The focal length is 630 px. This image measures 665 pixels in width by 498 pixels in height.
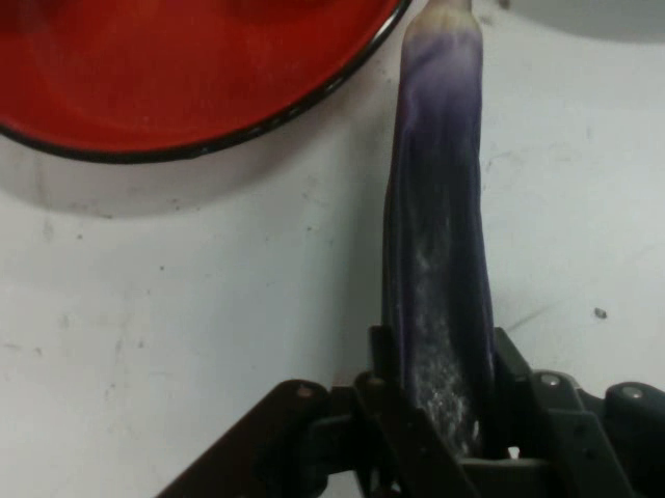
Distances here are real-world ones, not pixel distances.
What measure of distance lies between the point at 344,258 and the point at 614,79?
0.450 feet

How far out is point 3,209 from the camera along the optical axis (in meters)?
0.287

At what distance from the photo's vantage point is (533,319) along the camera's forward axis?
0.245 m

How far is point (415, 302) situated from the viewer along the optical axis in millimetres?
170

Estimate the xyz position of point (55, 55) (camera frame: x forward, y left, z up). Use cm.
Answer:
(30.4, 13.3, 9.3)

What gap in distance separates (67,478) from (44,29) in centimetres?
21.0

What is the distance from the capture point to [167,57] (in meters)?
0.297

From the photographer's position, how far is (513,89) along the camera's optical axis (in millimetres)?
272

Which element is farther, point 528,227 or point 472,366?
point 528,227

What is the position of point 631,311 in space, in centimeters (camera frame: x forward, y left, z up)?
(24.2, -11.4, -2.4)

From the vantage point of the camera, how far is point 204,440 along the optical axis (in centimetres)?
25.0

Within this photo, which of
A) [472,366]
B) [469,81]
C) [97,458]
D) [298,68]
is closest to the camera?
[472,366]

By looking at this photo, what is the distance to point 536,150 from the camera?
0.264 meters

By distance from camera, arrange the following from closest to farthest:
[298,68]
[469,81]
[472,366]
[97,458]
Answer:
1. [472,366]
2. [469,81]
3. [97,458]
4. [298,68]

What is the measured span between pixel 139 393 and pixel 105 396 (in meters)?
0.014

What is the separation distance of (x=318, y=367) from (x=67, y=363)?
10.6cm

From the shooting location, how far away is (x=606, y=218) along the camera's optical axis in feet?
0.829

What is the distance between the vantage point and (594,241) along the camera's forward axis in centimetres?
25.1

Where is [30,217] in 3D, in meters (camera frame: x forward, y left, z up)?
(0.285, 0.136, 0.014)

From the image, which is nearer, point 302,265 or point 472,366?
point 472,366

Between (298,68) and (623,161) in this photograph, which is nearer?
(623,161)

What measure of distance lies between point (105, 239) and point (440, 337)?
0.566 ft

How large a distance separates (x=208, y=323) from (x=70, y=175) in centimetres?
9.7
